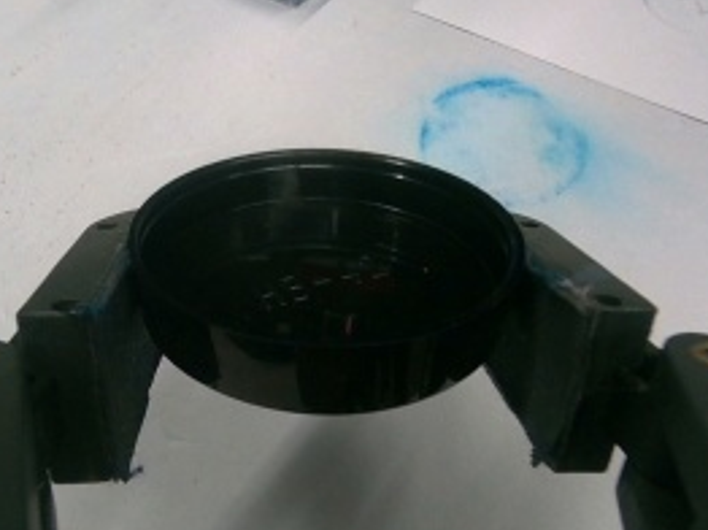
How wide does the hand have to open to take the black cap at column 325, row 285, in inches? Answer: 2.2 inches
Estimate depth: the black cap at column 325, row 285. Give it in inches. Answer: 4.0 inches
